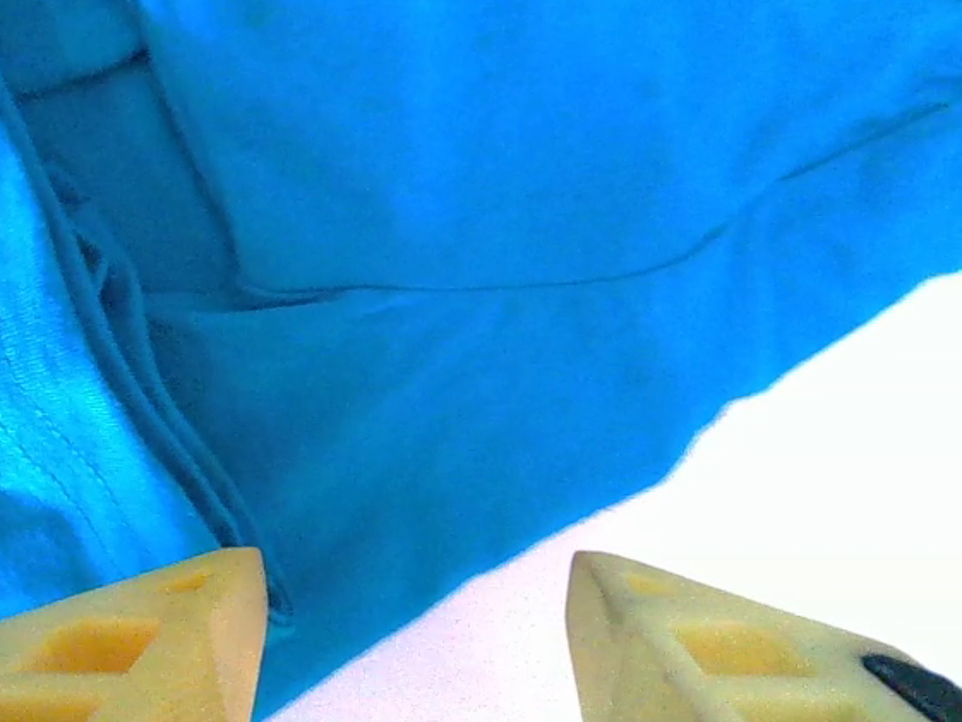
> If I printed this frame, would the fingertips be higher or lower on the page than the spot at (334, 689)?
Higher.
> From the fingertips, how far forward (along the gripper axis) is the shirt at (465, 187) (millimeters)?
About 71 mm.
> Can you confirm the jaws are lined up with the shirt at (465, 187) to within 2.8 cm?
No.
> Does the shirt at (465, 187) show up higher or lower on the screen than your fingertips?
Higher.
